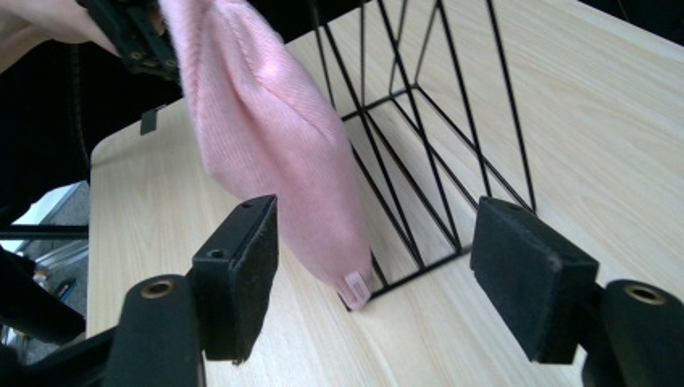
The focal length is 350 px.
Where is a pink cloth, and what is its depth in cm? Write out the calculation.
Position in the image: (270, 129)
Edges: (219, 182), (329, 105)
Size in pixels = sqrt((329 - 219)^2 + (182 - 105)^2) = 134 px
Actual size ≈ 6.4 cm
Distance = focal length * actual size / size in pixels = 350 * 6.4 / 134 = 16.7 cm
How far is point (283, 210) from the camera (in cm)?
18.2
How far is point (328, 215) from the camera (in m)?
0.190
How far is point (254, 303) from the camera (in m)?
0.079
